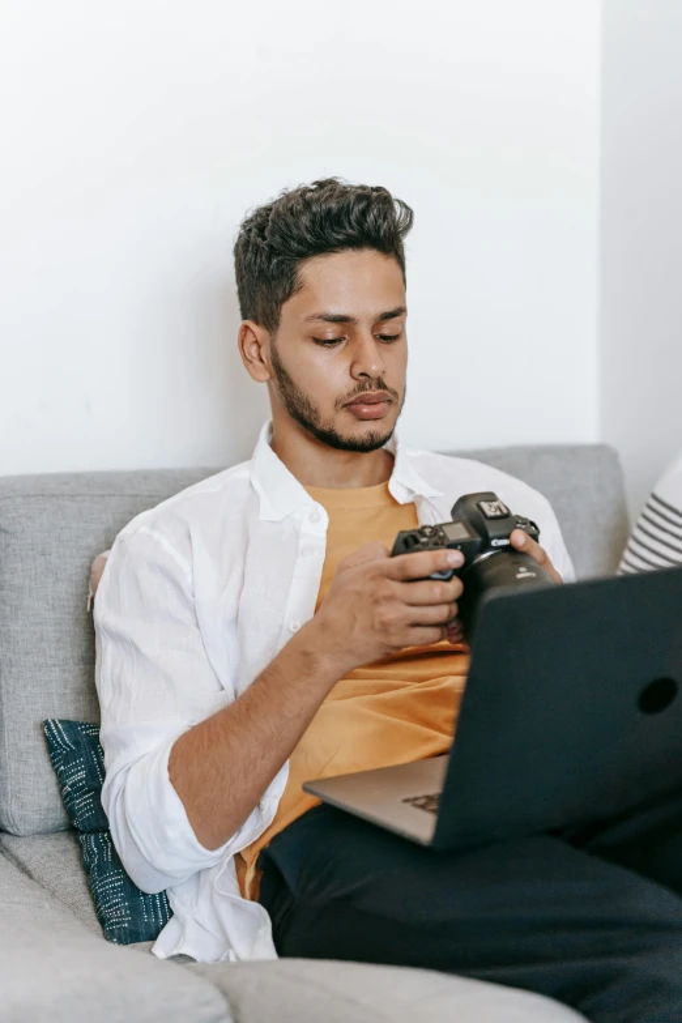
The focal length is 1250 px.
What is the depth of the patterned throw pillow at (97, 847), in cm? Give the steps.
Edge pixels: (64, 719), (145, 942)
True size ≈ 27.4 cm
Size in the image = sqrt((145 - 64)^2 + (942 - 719)^2) = 237 px
Depth = focal length * true size / size in the image = 1250 * 27.4 / 237 = 144.5 cm
